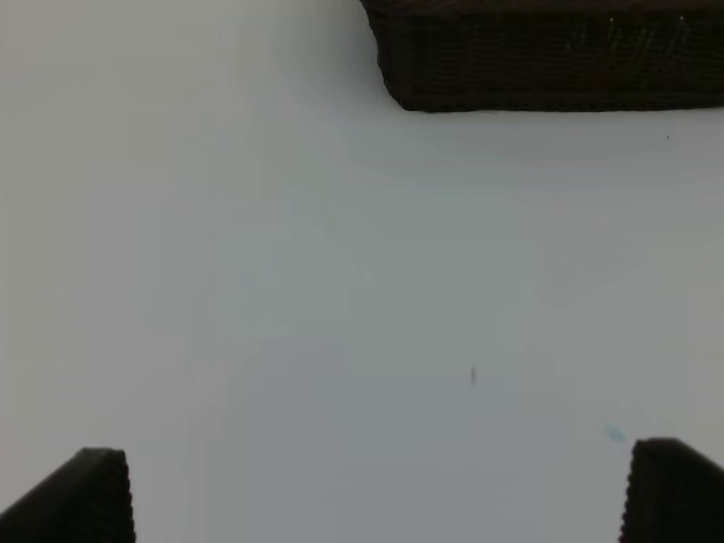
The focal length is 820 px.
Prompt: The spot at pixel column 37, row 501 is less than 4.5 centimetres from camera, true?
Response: No.

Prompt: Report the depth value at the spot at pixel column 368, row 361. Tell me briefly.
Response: Looks like 42.9 centimetres.

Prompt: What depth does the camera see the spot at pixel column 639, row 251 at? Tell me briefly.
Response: It's roughly 47.2 centimetres from the lens.

